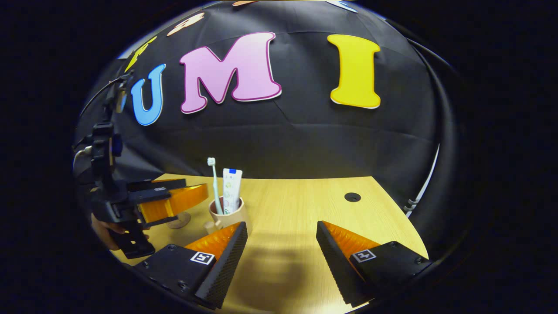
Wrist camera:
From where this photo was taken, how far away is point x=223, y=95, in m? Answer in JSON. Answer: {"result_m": 0.372}
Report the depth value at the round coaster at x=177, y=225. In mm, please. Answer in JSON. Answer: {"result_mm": 288}
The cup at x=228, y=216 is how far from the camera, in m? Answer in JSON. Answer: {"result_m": 0.235}
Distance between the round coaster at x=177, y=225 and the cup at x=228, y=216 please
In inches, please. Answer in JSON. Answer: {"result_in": 9.0}
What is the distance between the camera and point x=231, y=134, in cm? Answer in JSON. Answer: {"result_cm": 46.1}
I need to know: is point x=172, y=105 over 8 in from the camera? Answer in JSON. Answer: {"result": true}
